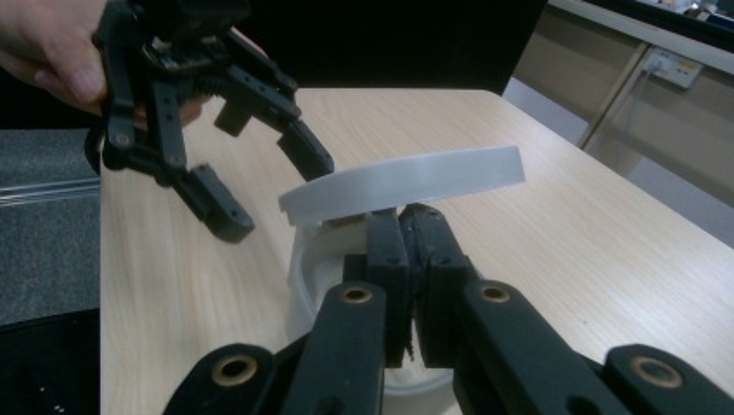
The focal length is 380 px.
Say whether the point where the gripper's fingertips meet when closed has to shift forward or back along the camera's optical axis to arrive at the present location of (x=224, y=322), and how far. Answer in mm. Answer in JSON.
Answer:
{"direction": "forward", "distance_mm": 115}

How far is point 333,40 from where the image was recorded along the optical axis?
2.766 feet

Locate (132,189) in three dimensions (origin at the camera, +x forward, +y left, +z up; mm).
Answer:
(298, 186, 14)

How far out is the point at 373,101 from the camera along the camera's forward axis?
20.53 inches

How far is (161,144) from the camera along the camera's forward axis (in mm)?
174

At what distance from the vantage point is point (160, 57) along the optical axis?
185mm

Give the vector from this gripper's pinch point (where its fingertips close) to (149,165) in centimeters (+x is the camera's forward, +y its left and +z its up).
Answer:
(5.8, 10.7, 2.6)

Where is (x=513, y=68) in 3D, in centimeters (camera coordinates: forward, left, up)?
(113.2, -44.4, 42.1)

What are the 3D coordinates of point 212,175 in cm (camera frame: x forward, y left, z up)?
(17.8, 7.3, 1.5)

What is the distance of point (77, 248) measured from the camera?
1.02 metres

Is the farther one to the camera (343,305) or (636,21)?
(636,21)

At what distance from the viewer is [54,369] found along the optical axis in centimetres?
27.4

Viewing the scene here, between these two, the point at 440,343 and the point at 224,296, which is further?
the point at 224,296

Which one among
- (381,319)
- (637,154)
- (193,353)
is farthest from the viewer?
(637,154)

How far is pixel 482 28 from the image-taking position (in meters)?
0.99

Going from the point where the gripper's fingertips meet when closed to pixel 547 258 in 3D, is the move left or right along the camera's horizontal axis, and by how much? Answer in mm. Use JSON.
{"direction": "right", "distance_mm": 154}

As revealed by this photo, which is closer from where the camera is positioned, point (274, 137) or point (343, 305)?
point (343, 305)

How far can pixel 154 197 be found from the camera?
0.973 ft

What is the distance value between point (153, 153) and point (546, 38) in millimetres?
1577

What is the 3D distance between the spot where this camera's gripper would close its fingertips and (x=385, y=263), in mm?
35

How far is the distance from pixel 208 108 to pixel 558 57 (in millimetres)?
1380

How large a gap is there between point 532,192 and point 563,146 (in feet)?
0.55

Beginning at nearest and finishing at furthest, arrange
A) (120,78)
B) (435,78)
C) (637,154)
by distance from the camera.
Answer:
1. (120,78)
2. (435,78)
3. (637,154)

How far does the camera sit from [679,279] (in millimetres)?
351

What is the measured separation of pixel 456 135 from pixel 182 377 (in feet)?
1.33

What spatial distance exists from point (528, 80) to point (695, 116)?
574 millimetres

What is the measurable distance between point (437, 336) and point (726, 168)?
1385 millimetres
